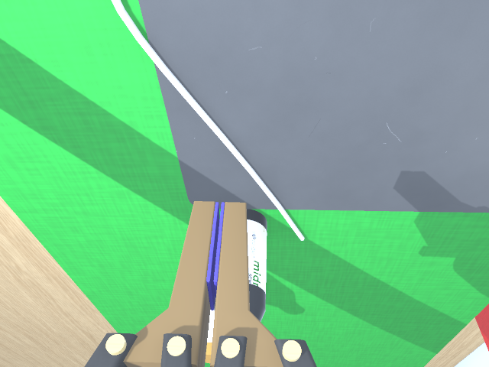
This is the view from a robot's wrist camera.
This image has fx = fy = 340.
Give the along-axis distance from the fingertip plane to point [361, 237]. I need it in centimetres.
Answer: 16.0
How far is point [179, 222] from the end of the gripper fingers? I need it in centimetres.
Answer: 28.9
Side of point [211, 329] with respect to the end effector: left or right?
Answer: left
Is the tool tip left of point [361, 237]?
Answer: yes
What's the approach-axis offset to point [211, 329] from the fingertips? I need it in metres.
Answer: 0.064
